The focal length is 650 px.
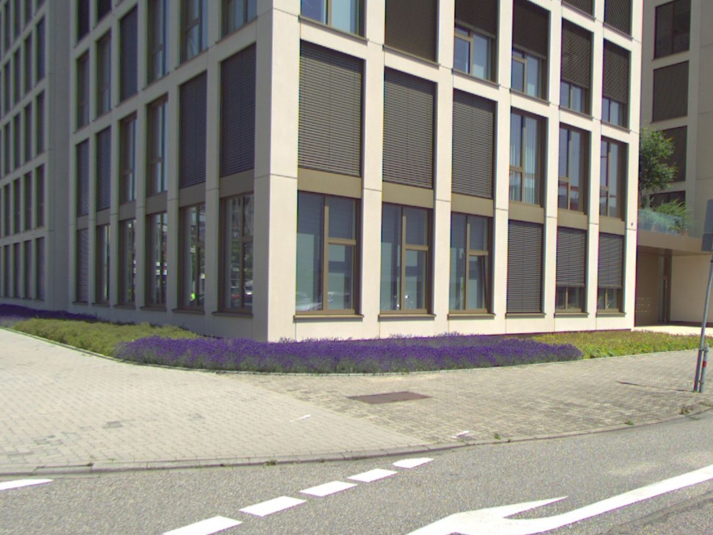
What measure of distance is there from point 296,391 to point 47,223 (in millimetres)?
25946

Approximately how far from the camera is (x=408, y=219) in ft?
62.4

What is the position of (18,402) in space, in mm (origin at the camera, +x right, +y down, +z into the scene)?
(-4641, 1780, 8959)

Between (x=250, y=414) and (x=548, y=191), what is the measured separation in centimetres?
1654

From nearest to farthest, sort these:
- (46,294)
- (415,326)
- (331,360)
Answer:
(331,360) < (415,326) < (46,294)

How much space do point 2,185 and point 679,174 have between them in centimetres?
3989

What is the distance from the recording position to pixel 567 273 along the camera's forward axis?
23.3 metres

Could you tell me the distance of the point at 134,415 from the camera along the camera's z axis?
329 inches

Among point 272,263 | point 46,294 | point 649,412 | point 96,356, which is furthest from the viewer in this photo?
point 46,294

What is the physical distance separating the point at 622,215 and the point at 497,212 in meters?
8.02

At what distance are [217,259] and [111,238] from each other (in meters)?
8.35

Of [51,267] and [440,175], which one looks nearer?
[440,175]

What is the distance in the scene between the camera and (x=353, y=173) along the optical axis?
17179 millimetres

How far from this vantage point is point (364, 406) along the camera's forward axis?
30.1 feet

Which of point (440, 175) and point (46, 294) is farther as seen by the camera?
point (46, 294)

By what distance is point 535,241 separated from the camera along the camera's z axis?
22.1 meters

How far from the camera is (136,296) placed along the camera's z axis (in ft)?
72.8

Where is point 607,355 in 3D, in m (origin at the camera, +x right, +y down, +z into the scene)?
(6.79, 2.28, 17.33)

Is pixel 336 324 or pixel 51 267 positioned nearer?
pixel 336 324

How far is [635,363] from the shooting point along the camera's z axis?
50.9 ft

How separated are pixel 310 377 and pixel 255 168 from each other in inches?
250

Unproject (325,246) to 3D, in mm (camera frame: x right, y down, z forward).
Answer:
(-781, -494, 16705)

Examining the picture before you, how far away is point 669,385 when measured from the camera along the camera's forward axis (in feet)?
39.9
